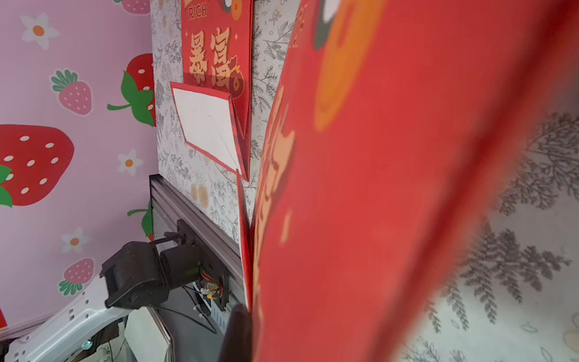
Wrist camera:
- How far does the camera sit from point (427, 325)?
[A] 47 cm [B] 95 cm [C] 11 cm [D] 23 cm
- [D]
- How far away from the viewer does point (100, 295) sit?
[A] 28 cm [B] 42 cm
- [B]
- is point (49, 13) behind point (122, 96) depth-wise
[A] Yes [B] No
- [B]
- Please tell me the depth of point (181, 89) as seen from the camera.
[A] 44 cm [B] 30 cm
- [A]
